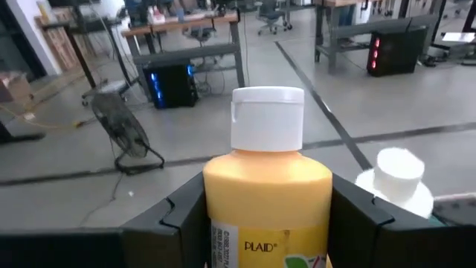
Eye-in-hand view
Exceeds 5 cm in width: the white cap? (Y/N)
N.
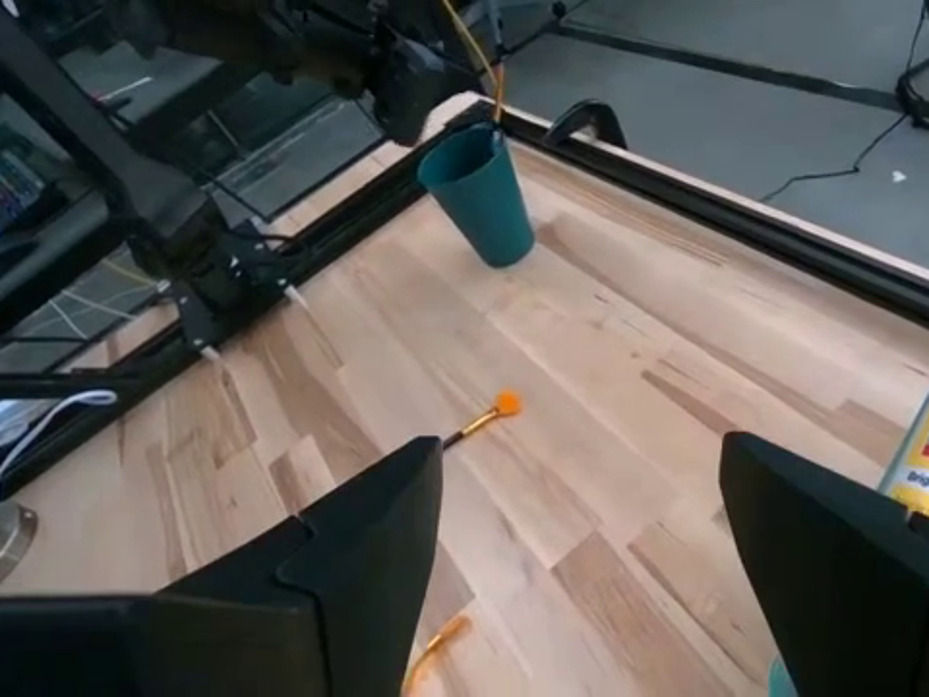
Exceeds 10 cm in width: the cup? (Y/N)
N.
